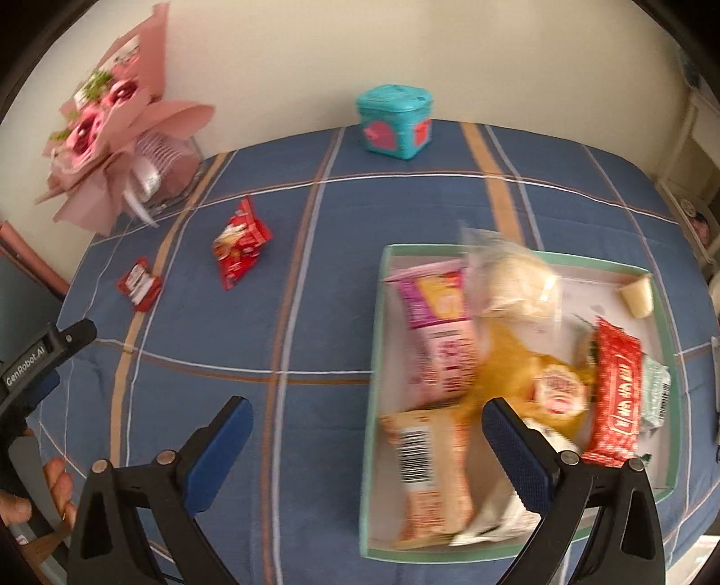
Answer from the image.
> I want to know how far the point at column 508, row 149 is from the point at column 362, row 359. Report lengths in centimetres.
The distance is about 35.9cm.
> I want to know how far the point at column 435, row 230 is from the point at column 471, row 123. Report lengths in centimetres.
The distance is about 27.0cm.
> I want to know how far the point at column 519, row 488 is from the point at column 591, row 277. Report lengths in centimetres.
The distance is about 24.6cm.
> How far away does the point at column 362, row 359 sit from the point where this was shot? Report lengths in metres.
Somewhere near 0.214m.
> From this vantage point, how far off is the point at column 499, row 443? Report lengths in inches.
It's roughly 3.3in from the lens.
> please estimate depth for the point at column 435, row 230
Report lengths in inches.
Roughly 10.0in.
